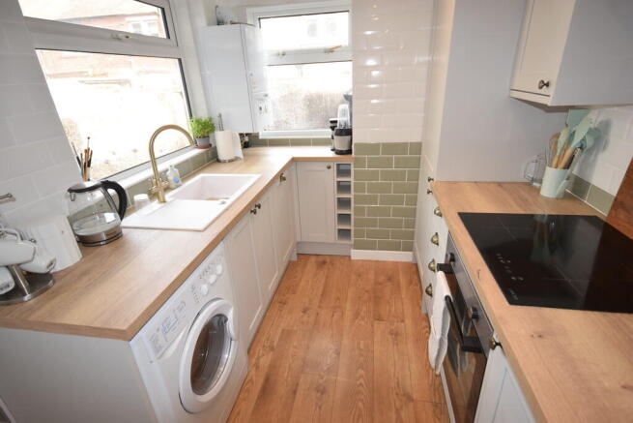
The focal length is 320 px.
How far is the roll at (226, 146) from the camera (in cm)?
246.1
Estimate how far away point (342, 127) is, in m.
2.373
